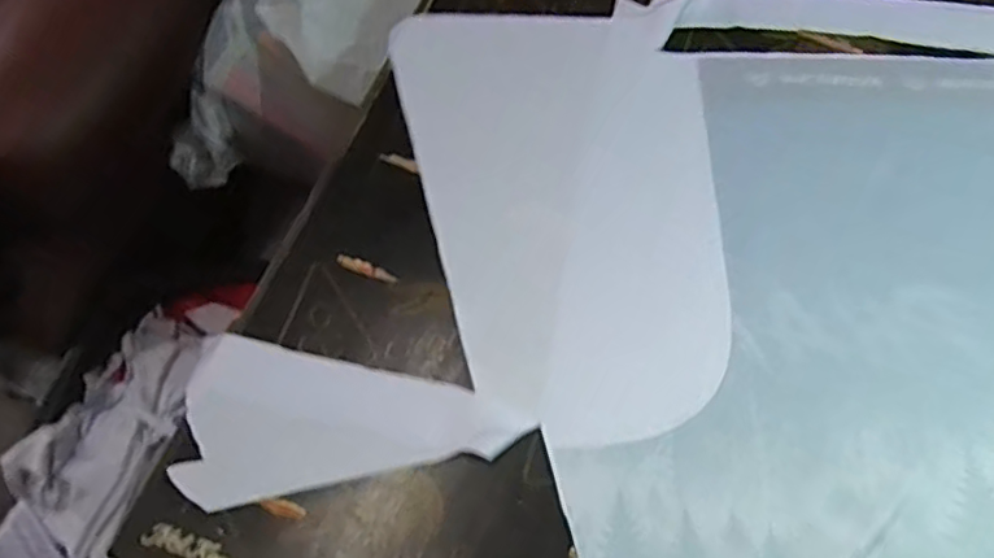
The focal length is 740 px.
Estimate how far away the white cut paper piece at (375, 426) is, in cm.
50.8
